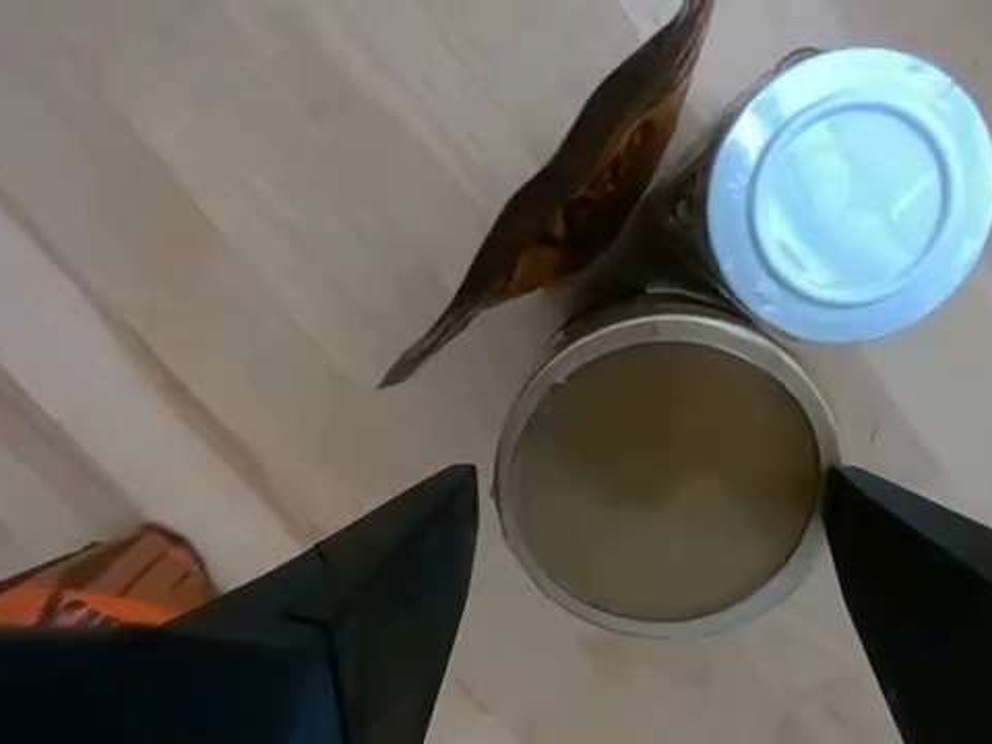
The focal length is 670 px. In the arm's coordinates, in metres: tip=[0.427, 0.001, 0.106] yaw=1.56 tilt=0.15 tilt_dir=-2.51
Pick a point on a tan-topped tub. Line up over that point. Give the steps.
Tan-topped tub: pixel (666, 482)
Where the gripper would land: (654, 484)
Gap right in the image ≈ 0.002 m
Gap up in the image ≈ 0.000 m
Image right, in the arm's axes = (cos(yaw), sin(yaw)) = (cos(1.56), sin(1.56)) = (0.011, 1.000)
Image up, in the arm's axes = (-sin(yaw), cos(yaw)) = (-1.000, 0.011)
Move = gap right × image right + gap up × image up = 0.002 × (0.011, 1.000) + 0.000 × (-1.000, 0.011) = (0.000, 0.002) m
Target = tip + move = (0.427, 0.001) + (0.000, 0.002) = (0.427, 0.003) m
Distance to move = √(0.000² + 0.002²) = 0.002 m
Lined up before moving (within 0.02 m)? 0.002 < 0.02, so yes
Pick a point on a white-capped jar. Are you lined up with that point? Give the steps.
White-capped jar: pixel (856, 191)
Where the gripper would land: (654, 484)
Gap right in the image ≈ 0.029 m
Gap up in the image ≈ 0.047 m
Image right, in the arm's axes = (cos(yaw), sin(yaw)) = (cos(1.56), sin(1.56)) = (0.011, 1.000)
Image up, in the arm's axes = (-sin(yaw), cos(yaw)) = (-1.000, 0.011)
Move = gap right × image right + gap up × image up = 0.029 × (0.011, 1.000) + 0.047 × (-1.000, 0.011) = (-0.047, 0.030) m
Target = tip + move = (0.427, 0.001) + (-0.047, 0.030) = (0.380, 0.031) m
Distance to move = √((-0.047)² + 0.030²) = 0.056 m
Lined up (within 0.02 m)? 0.056 ≥ 0.02, so no
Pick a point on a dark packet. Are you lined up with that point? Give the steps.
Dark packet: pixel (567, 197)
Where the gripper would land: (654, 484)
Gap right in the image ≈ -0.013 m
Gap up in the image ≈ 0.046 m
Image right, in the arm's axes = (cos(yaw), sin(yaw)) = (cos(1.56), sin(1.56)) = (0.011, 1.000)
Image up, in the arm's axes = (-sin(yaw), cos(yaw)) = (-1.000, 0.011)
Move = gap right × image right + gap up × image up = -0.013 × (0.011, 1.000) + 0.046 × (-1.000, 0.011) = (-0.046, -0.012) m
Target = tip + move = (0.427, 0.001) + (-0.046, -0.012) = (0.381, -0.011) m
Distance to move = √((-0.046)² + (-0.012)²) = 0.048 m
Lined up (within 0.02 m)? 0.048 ≥ 0.02, so no
